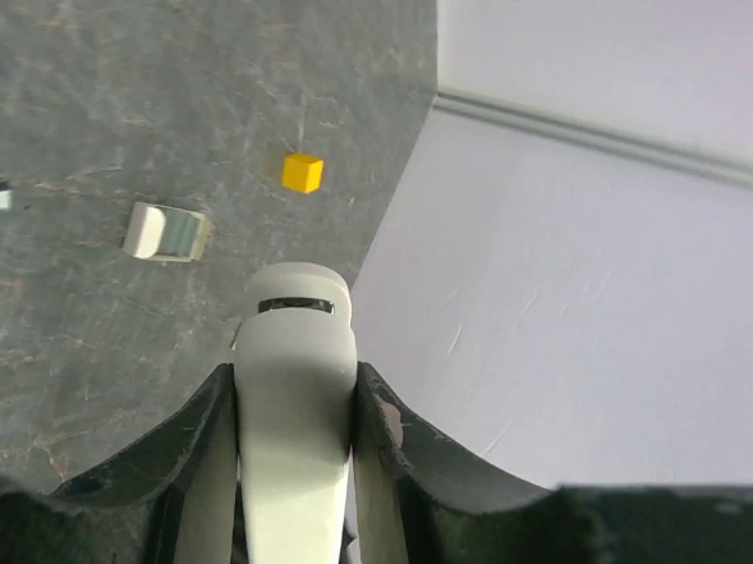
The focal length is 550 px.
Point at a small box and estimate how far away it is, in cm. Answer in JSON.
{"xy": [164, 230], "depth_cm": 32.4}
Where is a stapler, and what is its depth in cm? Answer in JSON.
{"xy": [295, 435], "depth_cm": 13.5}
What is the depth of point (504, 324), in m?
0.79
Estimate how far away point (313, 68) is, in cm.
45.1
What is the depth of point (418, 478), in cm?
7.7
